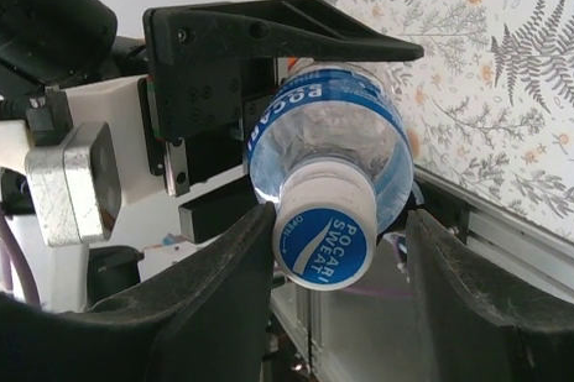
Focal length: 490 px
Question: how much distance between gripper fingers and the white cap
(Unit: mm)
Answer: The gap is 17 millimeters.

